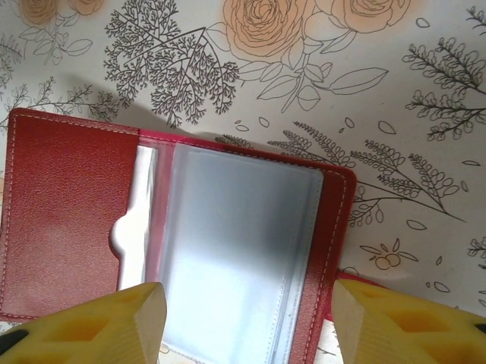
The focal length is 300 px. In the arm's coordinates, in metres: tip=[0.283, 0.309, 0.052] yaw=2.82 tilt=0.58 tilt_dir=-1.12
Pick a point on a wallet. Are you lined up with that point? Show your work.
Wallet: pixel (114, 208)
Spot straight below the gripper: (279, 265)
Gap right in the picture ≈ -0.077 m
Gap up in the picture ≈ 0.022 m
Picture right, in the arm's axes = (cos(yaw), sin(yaw)) = (cos(2.82), sin(2.82)) = (-0.949, 0.316)
Picture up, in the arm's axes = (-sin(yaw), cos(yaw)) = (-0.316, -0.949)
Move = gap right · picture right + gap up · picture up = -0.077 · (-0.949, 0.316) + 0.022 · (-0.316, -0.949) = (0.066, -0.045) m
New position = tip + move = (0.283, 0.309) + (0.066, -0.045) = (0.349, 0.264) m
Length of the move = √(0.066² + (-0.045)²) = 0.080 m
Lined up (within 0.02 m)? 0.080 ≥ 0.02, so no
